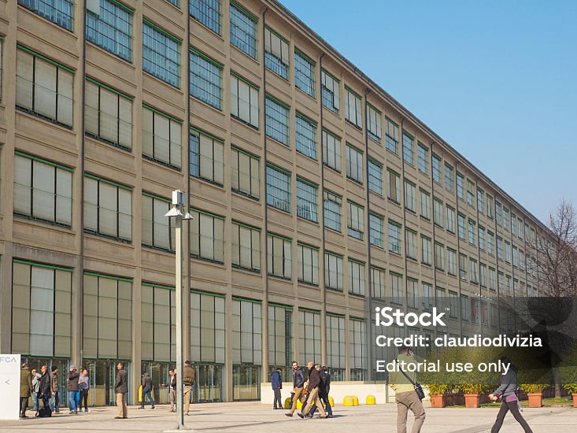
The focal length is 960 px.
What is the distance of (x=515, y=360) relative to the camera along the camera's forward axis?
46825mm

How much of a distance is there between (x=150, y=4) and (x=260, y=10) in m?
13.4

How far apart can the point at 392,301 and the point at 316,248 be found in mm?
14498

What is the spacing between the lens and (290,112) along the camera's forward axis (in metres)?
64.6

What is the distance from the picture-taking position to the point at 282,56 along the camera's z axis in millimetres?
64772

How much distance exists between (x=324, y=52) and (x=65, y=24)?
30.2 meters

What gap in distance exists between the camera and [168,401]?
158 feet

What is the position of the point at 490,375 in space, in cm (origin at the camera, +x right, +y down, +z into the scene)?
(876, 687, 4157)

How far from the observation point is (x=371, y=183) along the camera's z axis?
7798 cm

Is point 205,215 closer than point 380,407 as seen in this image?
No

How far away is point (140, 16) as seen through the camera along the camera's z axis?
48349 mm

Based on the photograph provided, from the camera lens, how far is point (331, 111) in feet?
235

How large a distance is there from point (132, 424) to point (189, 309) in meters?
23.0

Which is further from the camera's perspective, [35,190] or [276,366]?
[276,366]

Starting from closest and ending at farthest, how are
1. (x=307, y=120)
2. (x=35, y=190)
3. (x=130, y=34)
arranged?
1. (x=35, y=190)
2. (x=130, y=34)
3. (x=307, y=120)

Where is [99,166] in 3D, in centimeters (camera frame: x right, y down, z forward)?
(-866, -229, 4413)

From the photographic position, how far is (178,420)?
76.0 feet

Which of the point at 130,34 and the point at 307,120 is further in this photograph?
the point at 307,120

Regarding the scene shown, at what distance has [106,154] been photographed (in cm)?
4474

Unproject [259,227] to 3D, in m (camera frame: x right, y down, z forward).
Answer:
(-1.78, 0.70, 58.68)

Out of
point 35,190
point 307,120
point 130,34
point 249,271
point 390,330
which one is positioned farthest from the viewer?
point 390,330

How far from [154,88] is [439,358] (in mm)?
19829

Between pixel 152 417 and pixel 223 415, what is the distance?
2999 millimetres
